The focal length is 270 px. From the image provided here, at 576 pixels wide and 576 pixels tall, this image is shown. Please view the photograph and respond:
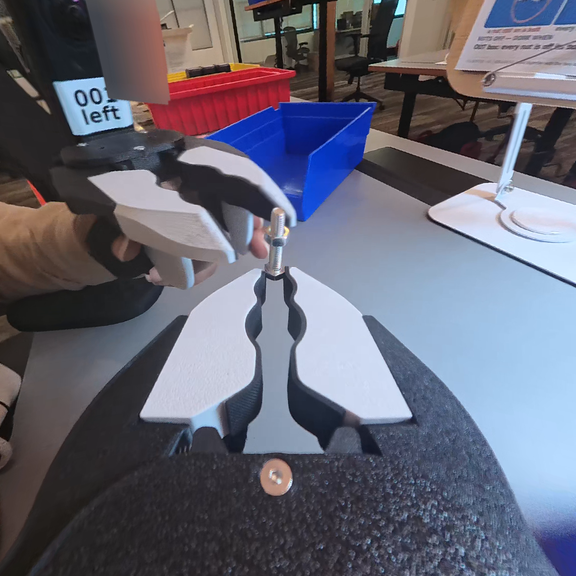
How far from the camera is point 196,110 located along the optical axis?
2.333 ft

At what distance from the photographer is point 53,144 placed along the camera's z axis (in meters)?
0.958

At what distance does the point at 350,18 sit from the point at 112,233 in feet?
21.529

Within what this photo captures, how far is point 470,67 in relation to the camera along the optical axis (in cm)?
31.7

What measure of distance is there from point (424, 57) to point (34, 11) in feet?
8.382

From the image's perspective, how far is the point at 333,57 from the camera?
11.341 ft

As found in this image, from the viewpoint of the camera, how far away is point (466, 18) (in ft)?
1.033

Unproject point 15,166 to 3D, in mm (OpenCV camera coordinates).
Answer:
(-841, -371, 788)

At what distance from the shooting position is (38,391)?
0.243m

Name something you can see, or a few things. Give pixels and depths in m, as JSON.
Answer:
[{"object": "blue bin", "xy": [320, 148], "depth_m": 0.360}, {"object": "grey bench", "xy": [441, 315], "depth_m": 0.277}, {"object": "upright bolt", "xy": [276, 245], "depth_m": 0.118}]

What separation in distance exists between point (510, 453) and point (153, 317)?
33.6 cm

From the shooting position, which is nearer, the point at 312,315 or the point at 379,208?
the point at 312,315

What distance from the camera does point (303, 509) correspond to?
0.149 ft

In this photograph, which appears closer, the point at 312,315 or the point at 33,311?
the point at 312,315

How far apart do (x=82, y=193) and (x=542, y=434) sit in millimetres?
319

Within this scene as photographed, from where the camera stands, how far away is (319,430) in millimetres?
73

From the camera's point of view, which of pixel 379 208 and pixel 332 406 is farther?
pixel 379 208

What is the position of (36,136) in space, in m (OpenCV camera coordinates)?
(-0.889, -0.531, 0.906)
